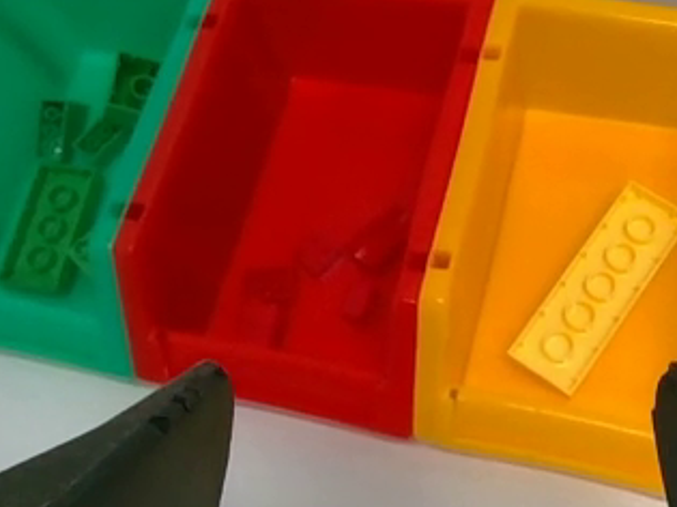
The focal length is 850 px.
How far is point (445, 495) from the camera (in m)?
0.346
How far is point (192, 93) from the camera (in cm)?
34.0
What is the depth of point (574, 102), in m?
0.391
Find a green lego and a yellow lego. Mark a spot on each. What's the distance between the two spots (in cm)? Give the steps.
Green lego: at (39, 267), depth ≈ 39.6 cm
Yellow lego: at (622, 256), depth ≈ 36.4 cm
Difference in the image plane ≈ 26.8 cm
Depth difference = 39.6 − 36.4 = 3.2 cm
Straight-line distance = √(difference in the image plane² + depth difference²) = √(26.8² + 3.2²) = 27.0 cm
